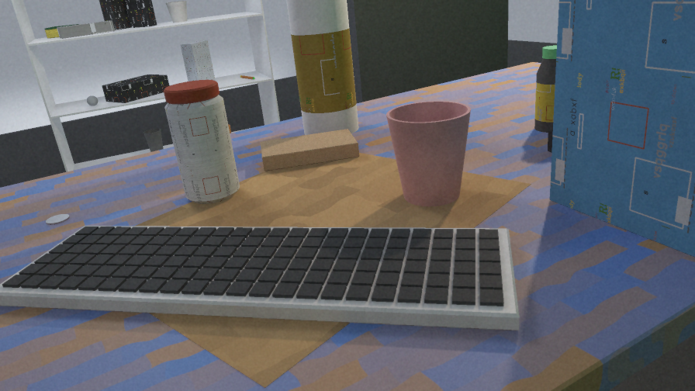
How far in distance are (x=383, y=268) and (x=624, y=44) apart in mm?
262

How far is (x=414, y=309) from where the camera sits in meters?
0.378

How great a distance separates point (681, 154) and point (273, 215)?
1.245ft

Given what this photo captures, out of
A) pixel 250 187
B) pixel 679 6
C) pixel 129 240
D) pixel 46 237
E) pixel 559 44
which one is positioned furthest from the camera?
pixel 250 187

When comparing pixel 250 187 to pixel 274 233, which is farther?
pixel 250 187

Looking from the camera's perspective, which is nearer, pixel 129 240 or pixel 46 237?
pixel 129 240

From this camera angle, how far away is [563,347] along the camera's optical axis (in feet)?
1.139

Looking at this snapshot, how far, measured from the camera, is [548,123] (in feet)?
2.451

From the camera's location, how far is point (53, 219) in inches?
24.93

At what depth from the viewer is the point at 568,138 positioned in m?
0.507

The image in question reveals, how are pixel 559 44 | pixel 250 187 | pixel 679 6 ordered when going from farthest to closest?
pixel 250 187 → pixel 559 44 → pixel 679 6

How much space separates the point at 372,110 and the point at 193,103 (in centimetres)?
43.7

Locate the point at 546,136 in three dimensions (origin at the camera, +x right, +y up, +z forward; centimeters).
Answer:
(27.1, 8.1, 73.9)

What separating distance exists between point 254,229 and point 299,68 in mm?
369

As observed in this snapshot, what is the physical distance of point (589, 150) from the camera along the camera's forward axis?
1.609 ft

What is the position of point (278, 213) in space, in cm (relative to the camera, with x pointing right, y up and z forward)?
(-7.4, -2.0, 58.7)

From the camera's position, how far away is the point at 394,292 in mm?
393

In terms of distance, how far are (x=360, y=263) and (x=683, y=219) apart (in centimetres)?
25.7

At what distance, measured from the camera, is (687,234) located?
42.7cm

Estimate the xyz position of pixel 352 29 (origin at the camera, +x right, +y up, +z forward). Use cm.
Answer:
(1.9, 63.0, 206.0)

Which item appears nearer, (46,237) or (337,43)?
(46,237)

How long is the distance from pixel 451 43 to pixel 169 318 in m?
2.080

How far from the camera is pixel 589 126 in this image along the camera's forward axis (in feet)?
1.586
